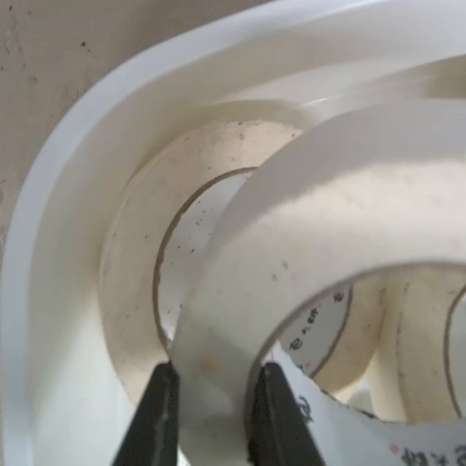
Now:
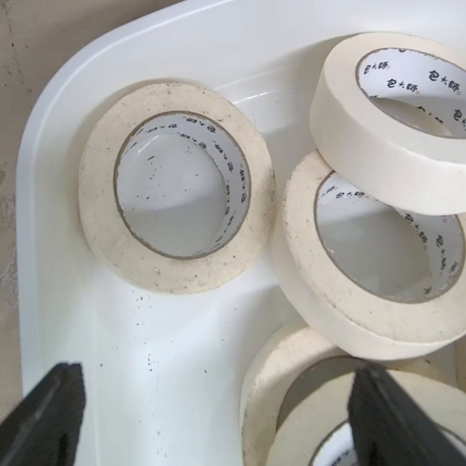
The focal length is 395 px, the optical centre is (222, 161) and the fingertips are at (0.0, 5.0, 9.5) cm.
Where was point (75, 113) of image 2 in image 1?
[99, 164]
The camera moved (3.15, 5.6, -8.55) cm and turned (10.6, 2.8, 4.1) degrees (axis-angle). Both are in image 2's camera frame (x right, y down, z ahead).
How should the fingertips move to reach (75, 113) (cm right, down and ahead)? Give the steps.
In image 1: (99, 164)
Lens distortion: small
Without the rotation = (99, 164) rotated by (-10.6, -2.8, -4.1) degrees = (78, 249)
Shift in y = 249 − 113 = 136 px
Pixels from centre = 249 − 161 = 88 px
Depth = (focal length × move down − pixels from centre × move ahead) ÷ shift = (395 × 5.6 − 88 × (-8.55)) ÷ 136 = (2212 − (-752.4)) ÷ 136 = 2964.4 ÷ 136 = 21.8 cm
Right of the camera = (x − centre x) × depth ÷ focal length = (75 − 222) × 21.8 ÷ 395 = -8.1 cm
Down from the camera = (y − centre y) × depth ÷ focal length = (113 − 161) × 21.8 ÷ 395 = -2.6 cm
From the fingertips = (right, down, depth) − fingertips = (-8.1, -2.6, 21.8) − (0.0, 5.0, 9.5) = (-8.1, -7.6, 12.3) cm
If I closed now, would that point be between the fingertips? no
